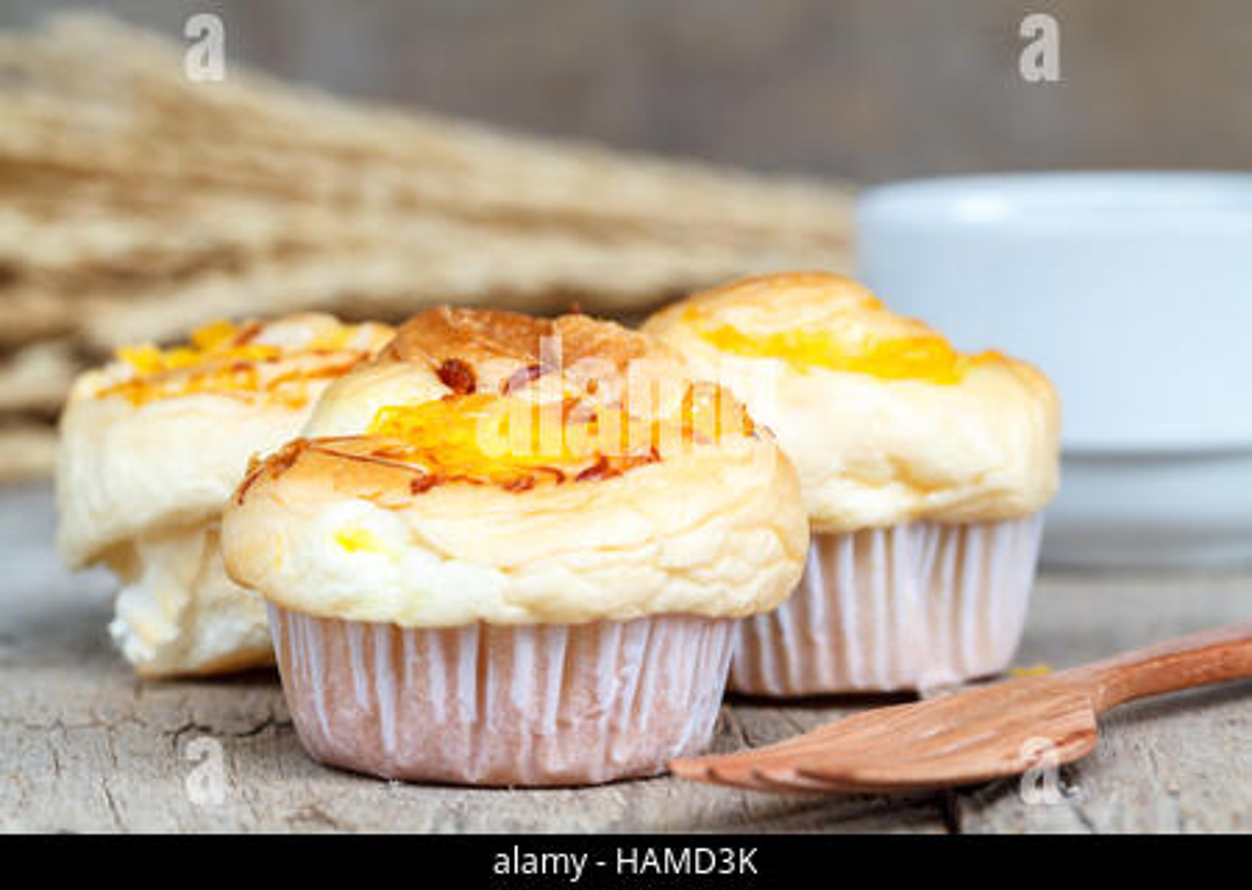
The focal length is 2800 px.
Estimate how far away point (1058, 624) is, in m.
0.490
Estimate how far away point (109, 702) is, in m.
0.428
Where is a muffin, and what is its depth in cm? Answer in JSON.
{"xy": [513, 554], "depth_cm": 36.6}
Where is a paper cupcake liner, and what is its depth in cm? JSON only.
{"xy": [504, 696], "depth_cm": 37.6}
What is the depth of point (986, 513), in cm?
42.9
